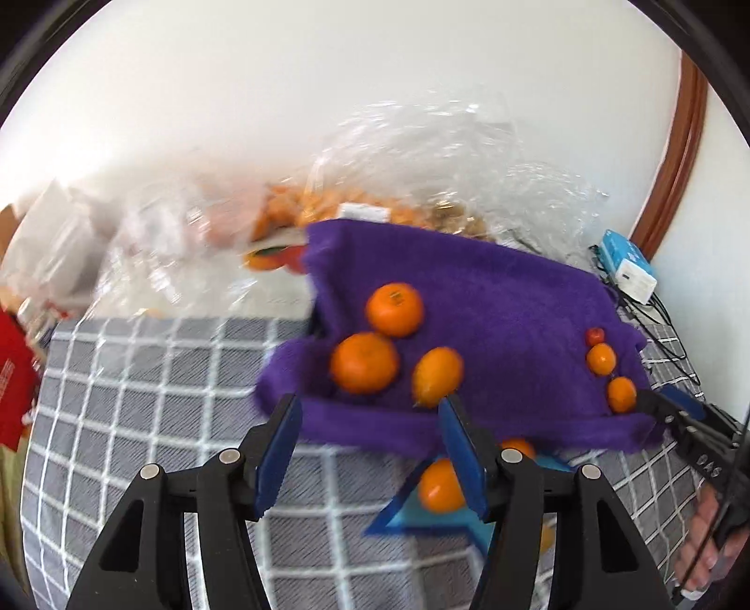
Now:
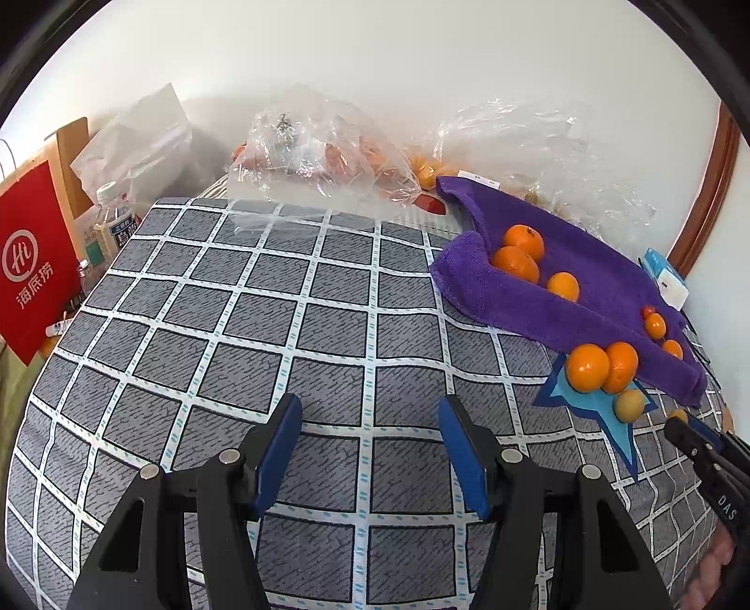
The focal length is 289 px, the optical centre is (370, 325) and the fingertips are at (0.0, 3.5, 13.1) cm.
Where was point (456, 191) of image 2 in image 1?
[314, 252]
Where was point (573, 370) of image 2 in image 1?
[423, 494]
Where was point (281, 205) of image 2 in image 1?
[138, 322]
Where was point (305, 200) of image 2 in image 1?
[159, 310]
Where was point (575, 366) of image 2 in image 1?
[425, 491]
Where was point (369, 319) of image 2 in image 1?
[199, 458]
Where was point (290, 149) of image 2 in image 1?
[154, 236]
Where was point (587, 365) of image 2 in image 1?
[437, 490]
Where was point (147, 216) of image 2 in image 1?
[51, 348]
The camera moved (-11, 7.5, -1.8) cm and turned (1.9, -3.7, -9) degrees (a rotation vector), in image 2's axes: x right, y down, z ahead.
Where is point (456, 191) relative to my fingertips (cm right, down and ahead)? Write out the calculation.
Same point in image 1: (314, 252)
Lens distortion: too large to triangulate
Depth by eye ≈ 26.3 cm
Right of the camera ≈ 8.7 cm
Down from the camera ≈ -13.7 cm
Offset = (right, down, depth) − fingertips = (8.7, -13.7, 26.3) − (0.0, 3.5, 13.1) = (8.7, -17.2, 13.2) cm
Between the fingers? no
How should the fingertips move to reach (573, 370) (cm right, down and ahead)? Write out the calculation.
Same point in image 1: (423, 494)
Lens distortion: too large to triangulate
Depth by eye ≈ 15.5 cm
Right of the camera ≈ 13.4 cm
Down from the camera ≈ 3.0 cm
Offset = (right, down, depth) − fingertips = (13.4, 3.0, 15.5) − (0.0, 3.5, 13.1) = (13.4, -0.5, 2.4) cm
Between the fingers? no
